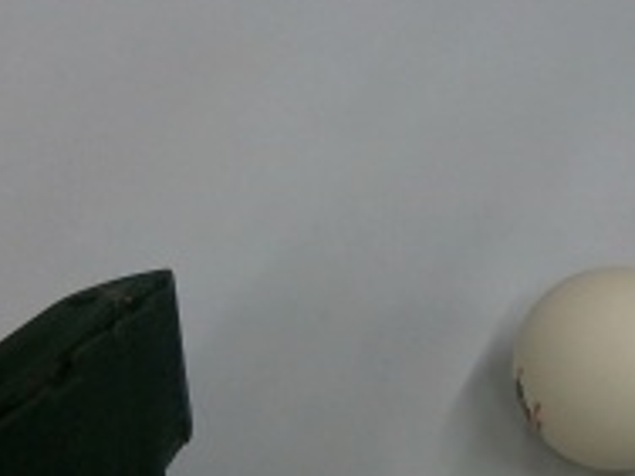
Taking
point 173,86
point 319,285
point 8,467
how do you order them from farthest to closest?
point 173,86
point 319,285
point 8,467

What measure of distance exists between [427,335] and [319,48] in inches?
4.18

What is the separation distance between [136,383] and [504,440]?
0.310 feet

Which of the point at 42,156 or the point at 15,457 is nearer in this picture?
the point at 15,457

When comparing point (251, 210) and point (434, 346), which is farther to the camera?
point (251, 210)

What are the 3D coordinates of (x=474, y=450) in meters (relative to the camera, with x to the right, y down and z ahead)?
(0.033, 0.045, 0.151)

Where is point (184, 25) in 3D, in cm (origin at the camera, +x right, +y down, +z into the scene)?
(-4.0, -6.7, 24.8)

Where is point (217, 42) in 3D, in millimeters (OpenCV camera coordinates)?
(-29, -60, 241)

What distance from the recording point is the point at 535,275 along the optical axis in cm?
17.4

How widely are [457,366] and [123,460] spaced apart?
0.10 m

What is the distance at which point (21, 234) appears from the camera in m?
0.20

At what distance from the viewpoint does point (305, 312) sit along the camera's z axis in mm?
178

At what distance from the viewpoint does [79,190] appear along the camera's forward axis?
21.1 centimetres

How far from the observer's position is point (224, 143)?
0.704ft

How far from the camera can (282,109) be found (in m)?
0.22

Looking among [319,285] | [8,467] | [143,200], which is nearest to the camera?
[8,467]

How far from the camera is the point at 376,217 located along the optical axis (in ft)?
0.63

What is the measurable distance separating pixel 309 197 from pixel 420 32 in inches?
2.88

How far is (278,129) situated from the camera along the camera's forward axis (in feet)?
0.71

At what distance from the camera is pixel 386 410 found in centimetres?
16.0

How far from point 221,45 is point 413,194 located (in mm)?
85

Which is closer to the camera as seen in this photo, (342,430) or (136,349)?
(136,349)
